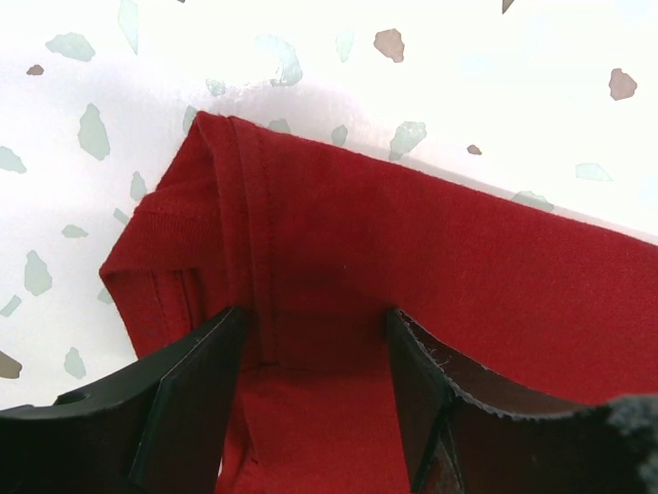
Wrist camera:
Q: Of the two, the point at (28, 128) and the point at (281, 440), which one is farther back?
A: point at (281, 440)
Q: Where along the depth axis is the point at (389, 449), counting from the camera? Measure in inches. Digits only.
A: 7
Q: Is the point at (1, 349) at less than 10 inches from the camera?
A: yes
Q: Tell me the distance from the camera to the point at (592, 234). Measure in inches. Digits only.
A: 6
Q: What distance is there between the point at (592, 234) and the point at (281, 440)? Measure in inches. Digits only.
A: 6
